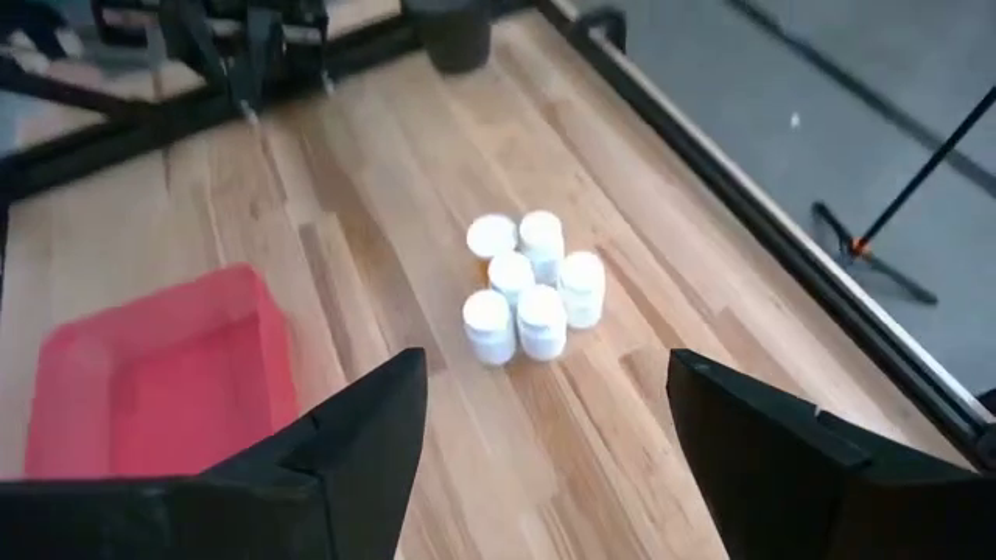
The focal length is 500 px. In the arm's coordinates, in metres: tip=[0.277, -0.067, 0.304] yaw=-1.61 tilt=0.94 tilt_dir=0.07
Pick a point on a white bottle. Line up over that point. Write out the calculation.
White bottle: pixel (540, 318)
Where the gripper would land: (580, 531)
Gap right in the picture: about -0.019 m
Gap up in the picture: about 0.142 m
Picture right, in the arm's axes = (cos(yaw), sin(yaw)) = (cos(-1.61), sin(-1.61)) = (-0.039, -0.999)
Picture up, in the arm's axes = (-sin(yaw), cos(yaw)) = (0.999, -0.039)
Move = gap right * picture right + gap up * picture up = -0.019 * (-0.039, -0.999) + 0.142 * (0.999, -0.039) = (0.143, 0.013) m
Goal = tip + move = (0.277, -0.067) + (0.143, 0.013) = (0.420, -0.054) m
Length of the move = sqrt(0.143^2 + 0.013^2) = 0.144 m
Lined up before moving (within 0.02 m)? 0.144 >= 0.02, so no
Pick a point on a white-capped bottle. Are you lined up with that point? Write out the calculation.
White-capped bottle: pixel (509, 269)
Where the gripper would land: (580, 531)
Gap right in the picture: about -0.043 m
Gap up in the picture: about 0.187 m
Picture right, in the arm's axes = (cos(yaw), sin(yaw)) = (cos(-1.61), sin(-1.61)) = (-0.039, -0.999)
Picture up, in the arm's axes = (-sin(yaw), cos(yaw)) = (0.999, -0.039)
Move = gap right * picture right + gap up * picture up = -0.043 * (-0.039, -0.999) + 0.187 * (0.999, -0.039) = (0.188, 0.036) m
Goal = tip + move = (0.277, -0.067) + (0.188, 0.036) = (0.465, -0.031) m
Length of the move = sqrt(0.188^2 + 0.036^2) = 0.191 m
Lined up (within 0.02 m)? 0.191 >= 0.02, so no
